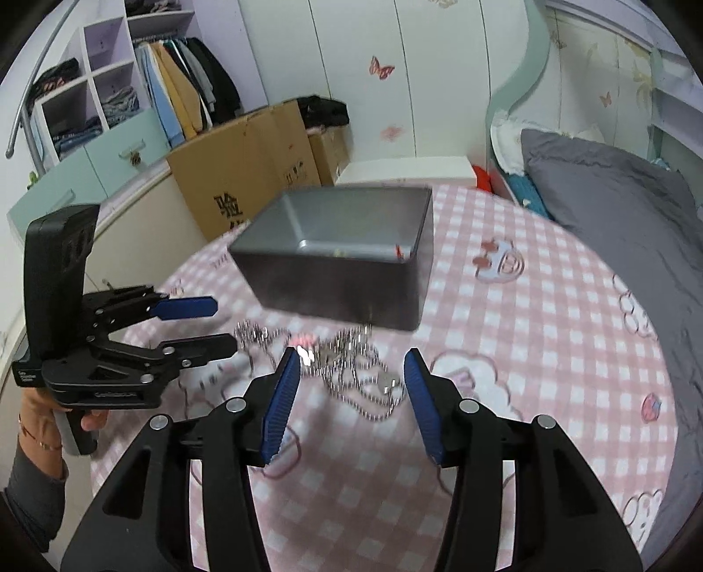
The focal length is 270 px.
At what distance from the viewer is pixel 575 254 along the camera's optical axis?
0.201 m

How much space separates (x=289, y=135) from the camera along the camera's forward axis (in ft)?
2.677

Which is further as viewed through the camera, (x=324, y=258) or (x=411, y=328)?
(x=411, y=328)

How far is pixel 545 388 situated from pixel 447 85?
52.36 inches

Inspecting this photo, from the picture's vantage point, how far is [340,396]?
0.534ft

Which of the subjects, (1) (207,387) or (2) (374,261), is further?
(1) (207,387)

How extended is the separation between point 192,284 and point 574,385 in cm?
37.9

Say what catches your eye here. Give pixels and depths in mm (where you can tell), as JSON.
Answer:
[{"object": "grey blanket", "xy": [615, 198]}, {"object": "brown cardboard box", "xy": [246, 176], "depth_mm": 764}, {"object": "grey metal box", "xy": [334, 286], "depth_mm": 176}, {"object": "small pink pendant", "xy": [303, 341], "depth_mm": 198}]

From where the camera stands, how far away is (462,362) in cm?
16.1

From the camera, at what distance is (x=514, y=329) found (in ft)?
0.548

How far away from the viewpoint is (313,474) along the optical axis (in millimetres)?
128

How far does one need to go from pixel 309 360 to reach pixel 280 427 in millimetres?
108

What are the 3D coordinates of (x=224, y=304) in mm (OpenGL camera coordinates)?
(-125, -18, -248)

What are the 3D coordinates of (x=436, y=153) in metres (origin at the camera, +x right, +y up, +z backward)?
(0.436, 0.681, -1.224)

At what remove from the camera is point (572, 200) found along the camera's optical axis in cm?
58.0

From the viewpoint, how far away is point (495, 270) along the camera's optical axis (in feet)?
0.686

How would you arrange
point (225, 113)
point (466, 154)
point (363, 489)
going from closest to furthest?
point (363, 489) < point (225, 113) < point (466, 154)

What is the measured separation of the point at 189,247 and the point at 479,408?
3.746ft
